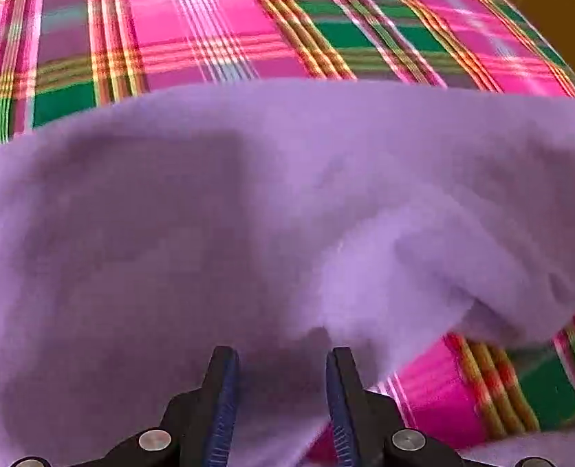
Point column 107, row 160 appears at a camera distance of eighteen centimetres.
Point column 86, row 70 has a depth from the camera of twenty-two centimetres.
Of point column 101, row 429 and point column 86, row 20, the shallower in depth is point column 101, row 429.
In camera coordinates, point column 210, row 219 has a depth of seventeen centimetres.
Between point column 344, row 409 and point column 284, row 205, the one more in the foreground is point column 344, row 409.
Measured point to point, point column 344, row 409 and point column 284, row 205 are ten centimetres apart.
